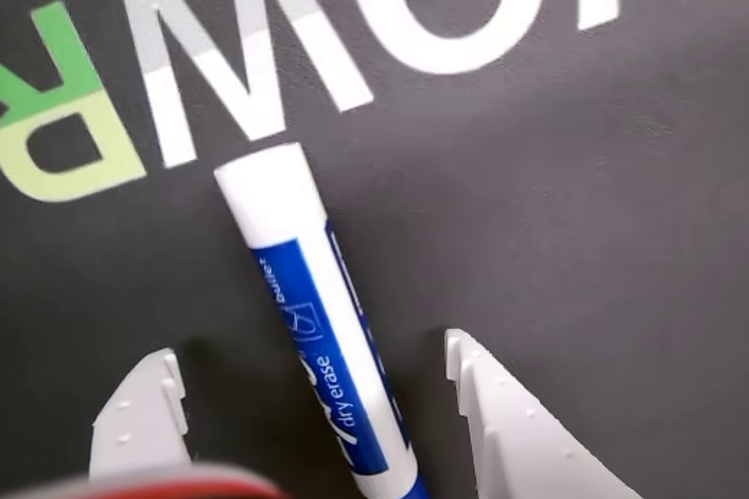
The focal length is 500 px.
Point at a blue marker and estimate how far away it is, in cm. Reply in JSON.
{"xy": [269, 188], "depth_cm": 9.9}
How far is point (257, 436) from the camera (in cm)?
14.4
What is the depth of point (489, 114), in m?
0.111
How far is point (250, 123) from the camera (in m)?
0.113
